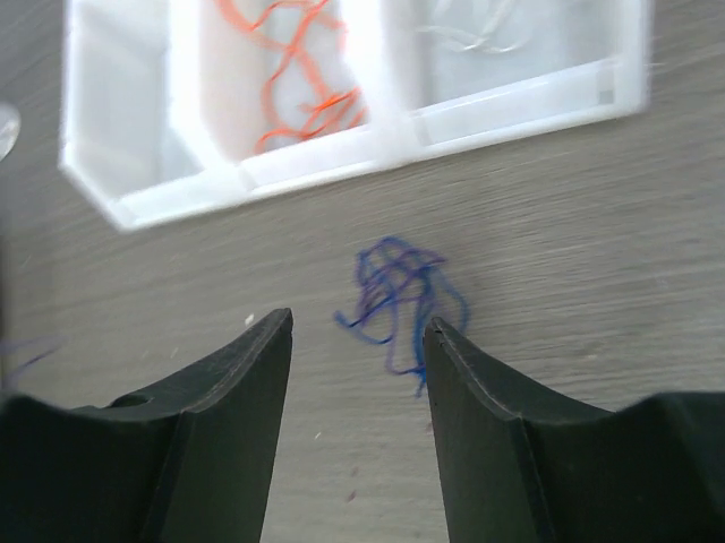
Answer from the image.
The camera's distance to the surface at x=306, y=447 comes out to 0.292 m.
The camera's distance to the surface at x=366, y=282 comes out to 0.286 m.
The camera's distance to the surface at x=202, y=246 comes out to 0.351 m.
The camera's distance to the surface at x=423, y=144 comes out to 0.242 m.
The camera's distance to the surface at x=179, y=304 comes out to 0.355 m.
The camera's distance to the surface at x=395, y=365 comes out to 0.271 m.
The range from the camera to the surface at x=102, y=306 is 0.396 m.
